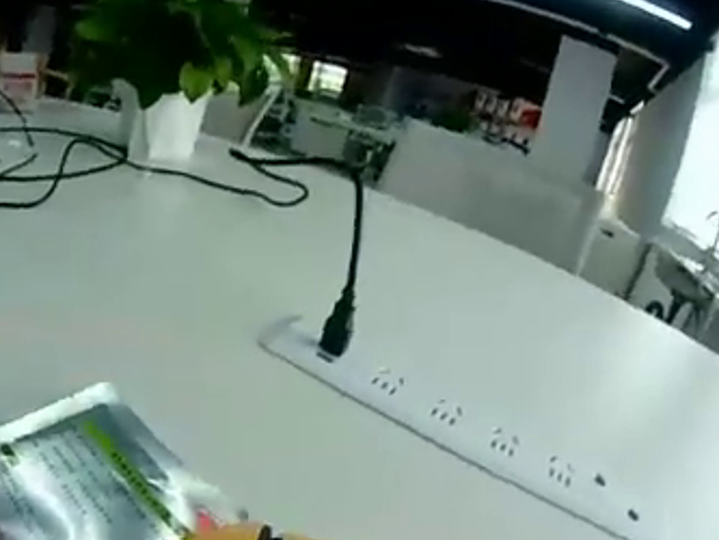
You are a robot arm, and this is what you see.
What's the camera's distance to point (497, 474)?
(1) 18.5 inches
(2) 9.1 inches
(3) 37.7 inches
2
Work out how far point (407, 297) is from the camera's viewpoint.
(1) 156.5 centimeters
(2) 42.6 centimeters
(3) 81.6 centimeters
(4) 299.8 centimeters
2
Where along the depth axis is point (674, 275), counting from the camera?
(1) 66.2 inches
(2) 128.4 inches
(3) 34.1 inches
1
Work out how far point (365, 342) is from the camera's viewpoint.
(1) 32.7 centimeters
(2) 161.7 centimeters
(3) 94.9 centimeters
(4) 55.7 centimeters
1
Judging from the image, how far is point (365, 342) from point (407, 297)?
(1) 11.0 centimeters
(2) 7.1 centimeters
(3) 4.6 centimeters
1
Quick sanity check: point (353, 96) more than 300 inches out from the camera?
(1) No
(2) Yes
1
